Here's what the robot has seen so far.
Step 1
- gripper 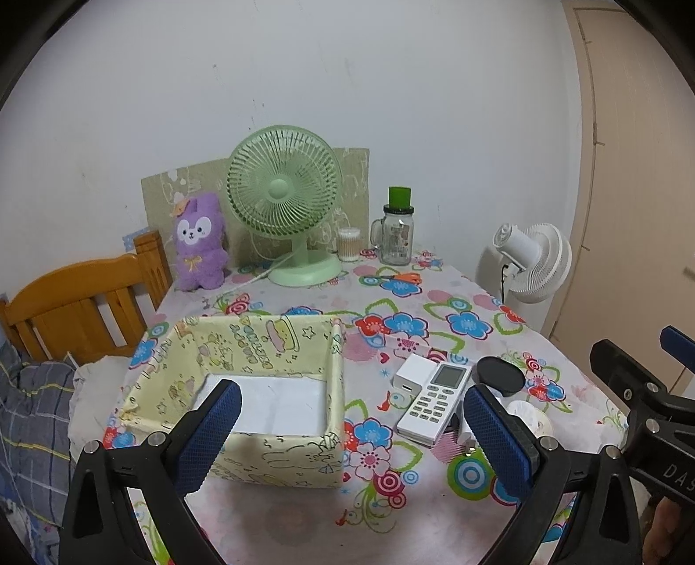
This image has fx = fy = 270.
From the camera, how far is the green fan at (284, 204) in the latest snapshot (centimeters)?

44.5 cm

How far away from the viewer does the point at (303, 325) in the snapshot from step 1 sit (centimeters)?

28.5 cm

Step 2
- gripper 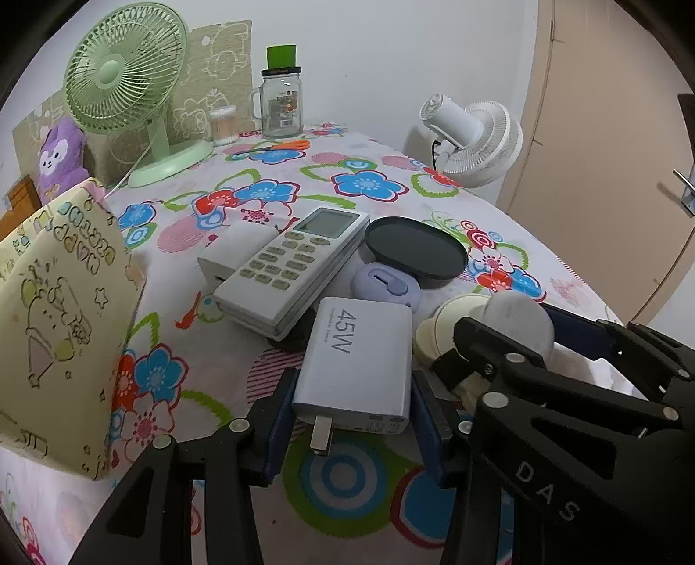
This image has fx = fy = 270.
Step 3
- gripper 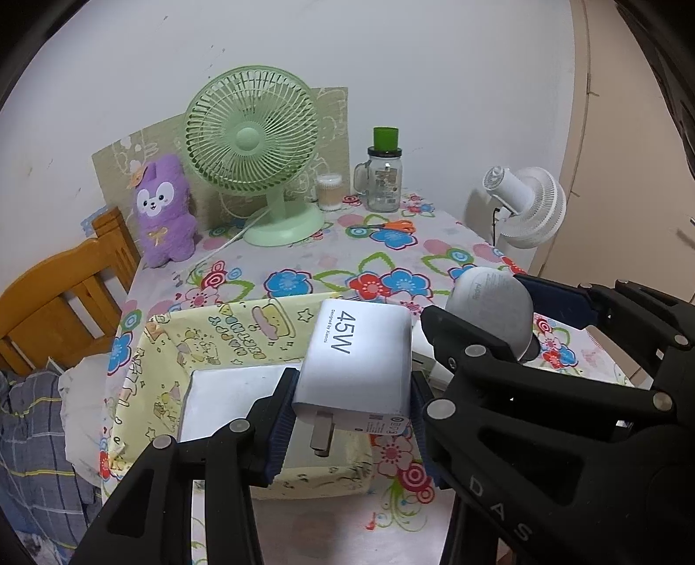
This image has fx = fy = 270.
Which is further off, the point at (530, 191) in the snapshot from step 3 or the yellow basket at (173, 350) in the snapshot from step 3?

The point at (530, 191) in the snapshot from step 3

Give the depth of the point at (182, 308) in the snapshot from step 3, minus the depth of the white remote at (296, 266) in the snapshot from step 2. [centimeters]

21.9 cm

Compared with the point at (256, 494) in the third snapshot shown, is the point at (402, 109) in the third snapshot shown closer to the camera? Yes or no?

No

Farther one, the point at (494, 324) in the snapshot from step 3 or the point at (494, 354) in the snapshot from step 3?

The point at (494, 324) in the snapshot from step 3

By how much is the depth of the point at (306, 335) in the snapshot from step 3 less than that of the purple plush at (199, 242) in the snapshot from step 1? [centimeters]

27.8 cm

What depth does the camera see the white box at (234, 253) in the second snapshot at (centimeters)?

15.8 cm

